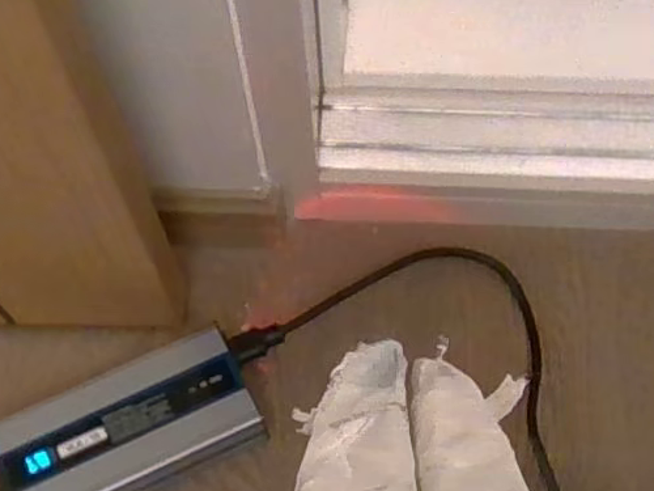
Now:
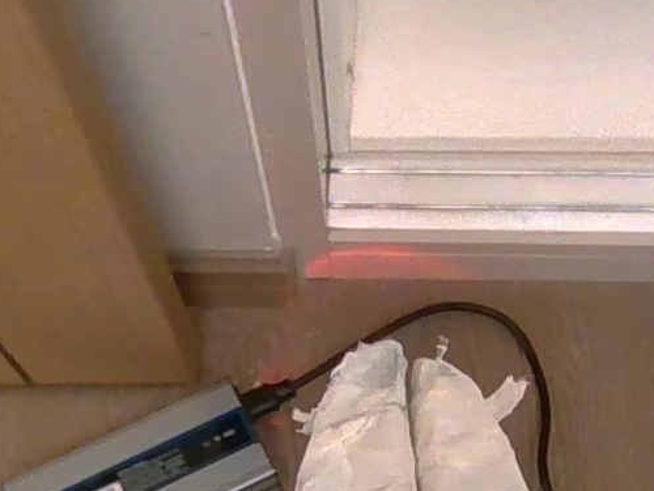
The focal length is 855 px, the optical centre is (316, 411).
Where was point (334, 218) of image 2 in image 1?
[325, 157]
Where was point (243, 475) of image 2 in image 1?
[230, 422]
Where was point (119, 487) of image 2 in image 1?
[103, 432]
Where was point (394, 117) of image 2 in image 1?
[390, 50]
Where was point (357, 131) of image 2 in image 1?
[351, 66]
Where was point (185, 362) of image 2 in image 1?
[171, 304]
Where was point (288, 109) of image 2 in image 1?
[280, 43]
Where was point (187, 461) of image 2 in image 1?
[173, 407]
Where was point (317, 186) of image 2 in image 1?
[308, 124]
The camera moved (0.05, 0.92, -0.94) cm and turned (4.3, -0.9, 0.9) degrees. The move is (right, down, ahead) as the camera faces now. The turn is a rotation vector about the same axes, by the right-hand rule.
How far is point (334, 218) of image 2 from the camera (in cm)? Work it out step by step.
Same point in image 1: (325, 157)
Lens distortion: small
Corrected for the turn = (325, 157) rotated by (-4.3, 0.9, -0.9) degrees = (335, 225)
Disparity in y = 225 - 218 = 7 px, too small to triangulate
Depth ≈ 78.2 cm
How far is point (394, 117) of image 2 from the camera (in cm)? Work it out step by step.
Same point in image 1: (390, 50)
Lens distortion: small
Corrected for the turn = (390, 50) rotated by (-4.3, 0.9, -0.9) degrees = (396, 122)
Disparity in y = 122 - 117 = 5 px, too small to triangulate
Depth ≈ 81.1 cm
